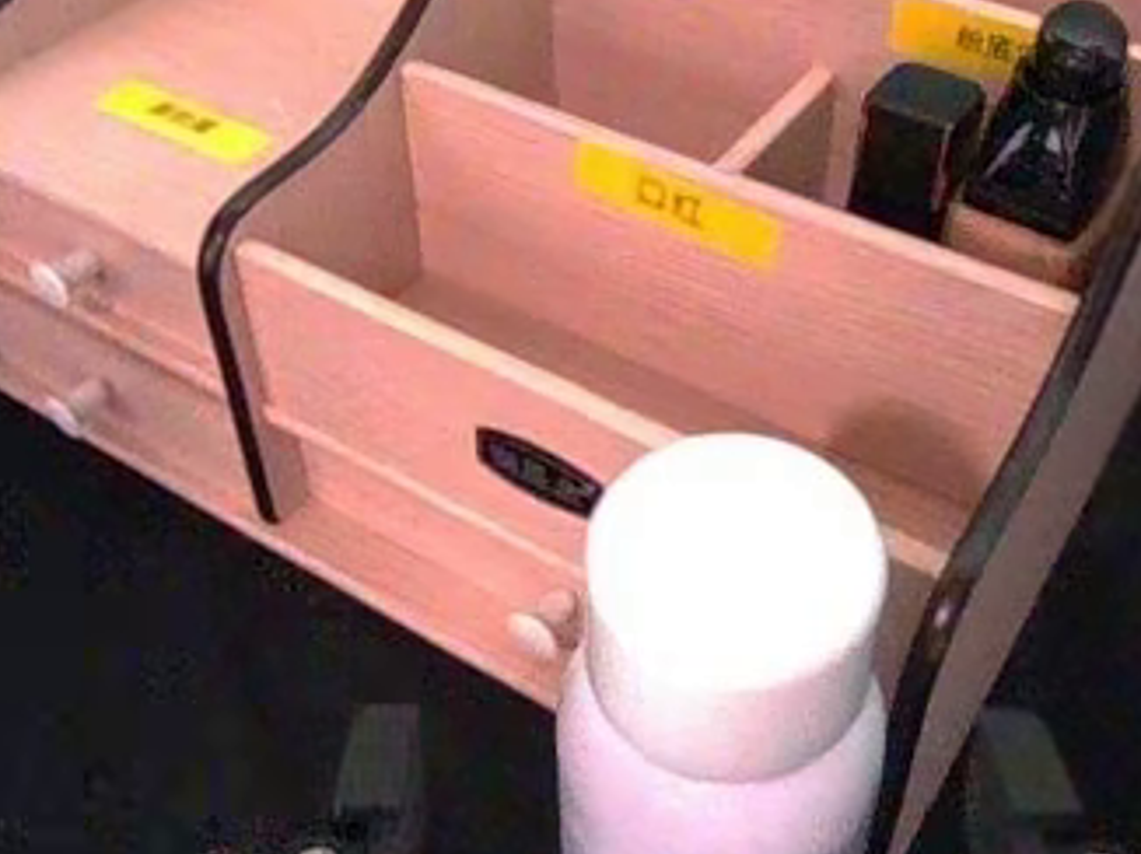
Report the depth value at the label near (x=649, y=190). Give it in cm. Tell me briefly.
29.0 centimetres.

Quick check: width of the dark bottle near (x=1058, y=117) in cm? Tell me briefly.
Just about 2.3 centimetres.

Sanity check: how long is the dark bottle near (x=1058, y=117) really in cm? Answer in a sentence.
It comes to about 4.2 centimetres.

